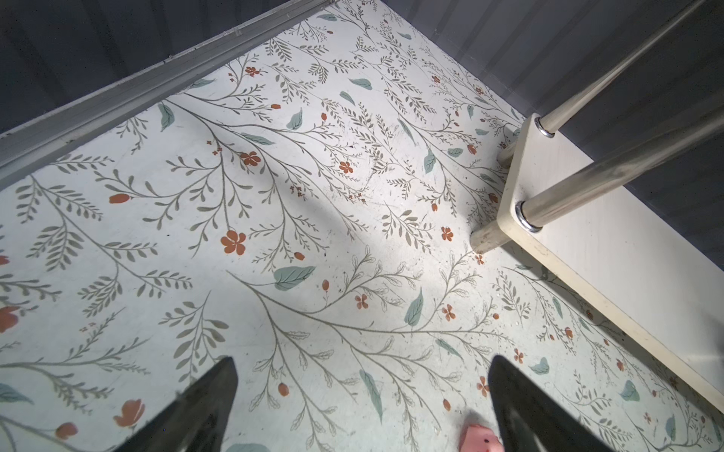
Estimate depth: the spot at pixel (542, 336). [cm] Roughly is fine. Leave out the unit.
27

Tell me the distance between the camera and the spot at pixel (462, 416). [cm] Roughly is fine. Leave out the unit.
20

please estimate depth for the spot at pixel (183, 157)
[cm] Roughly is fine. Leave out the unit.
21

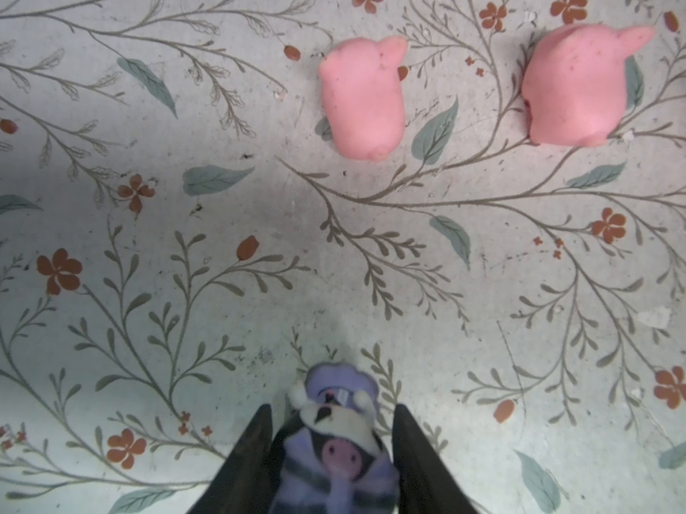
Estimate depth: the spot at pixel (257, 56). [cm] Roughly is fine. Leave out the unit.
13

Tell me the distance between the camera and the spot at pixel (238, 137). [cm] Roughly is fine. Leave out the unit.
13

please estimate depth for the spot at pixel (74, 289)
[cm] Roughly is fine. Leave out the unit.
12

